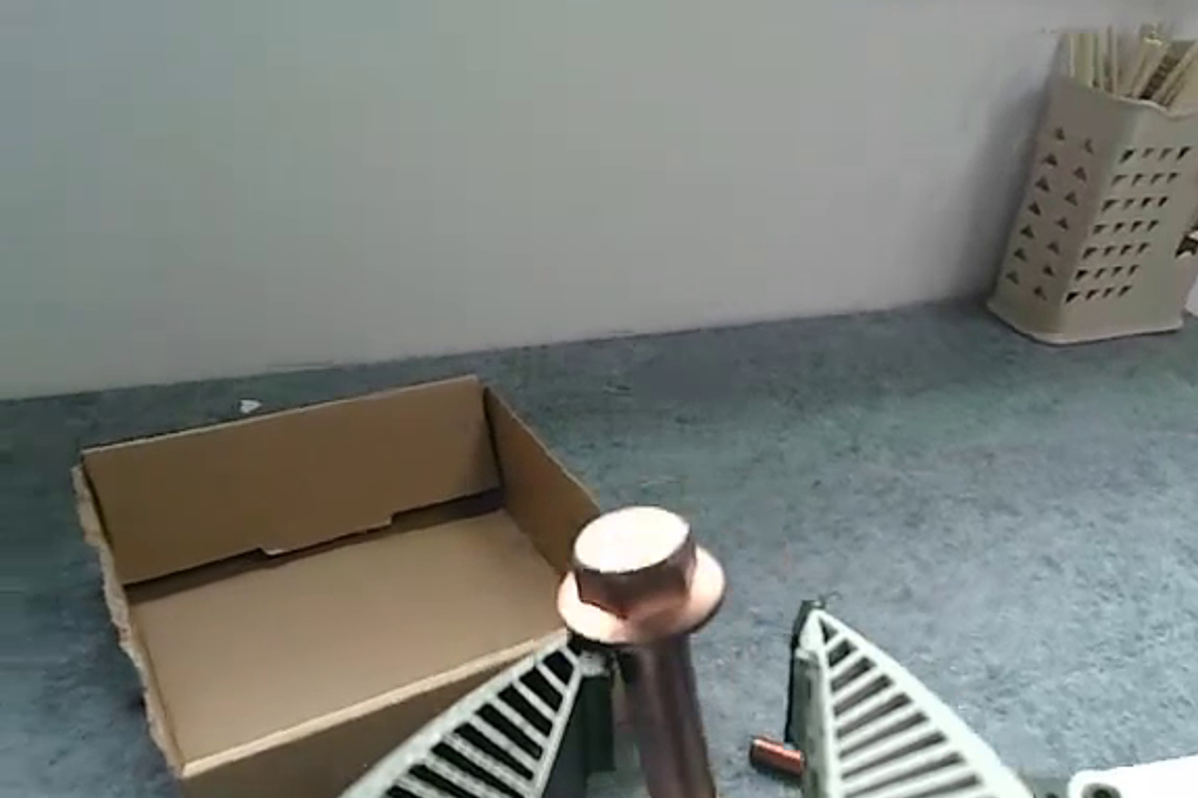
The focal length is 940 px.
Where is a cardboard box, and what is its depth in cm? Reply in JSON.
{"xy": [321, 571], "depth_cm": 36.6}
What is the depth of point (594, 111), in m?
0.482
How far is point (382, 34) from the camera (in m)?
0.418
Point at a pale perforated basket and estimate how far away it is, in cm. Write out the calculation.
Position in the image: (1136, 182)
Endpoints: (1094, 338), (1160, 110)
Apparent span = √((1160 − 1094)² + (338 − 110)²) = 237 px
Actual span ≈ 14.9 cm
Depth = focal length × actual span / apparent span = 940 × 14.9 / 237 = 59.1 cm
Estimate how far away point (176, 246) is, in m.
0.430
